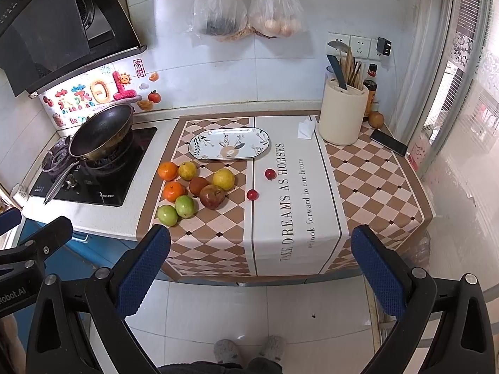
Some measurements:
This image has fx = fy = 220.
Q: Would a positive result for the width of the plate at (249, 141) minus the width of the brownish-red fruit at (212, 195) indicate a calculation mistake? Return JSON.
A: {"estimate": "no"}
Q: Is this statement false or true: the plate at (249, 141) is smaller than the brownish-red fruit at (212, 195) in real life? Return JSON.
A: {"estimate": "false"}
